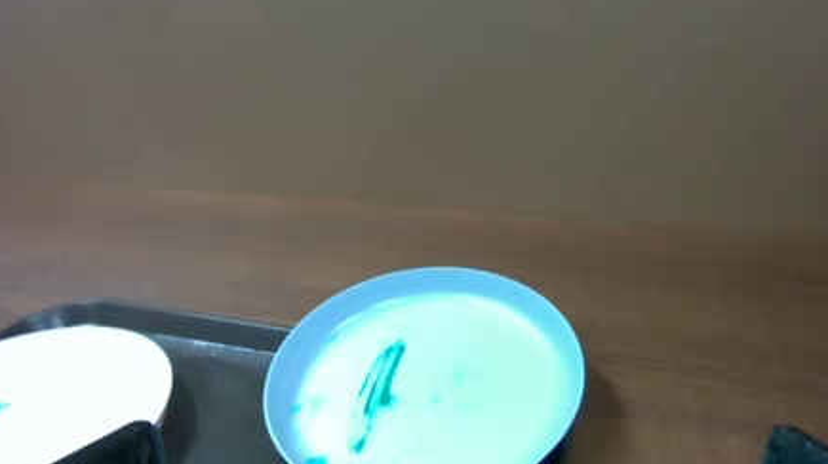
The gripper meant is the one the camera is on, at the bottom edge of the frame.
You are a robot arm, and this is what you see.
the back plate at <425, 385> sideways distance from gripper: 0.024 m left
end effector to the back plate at <425, 385> axial: 0.224 m
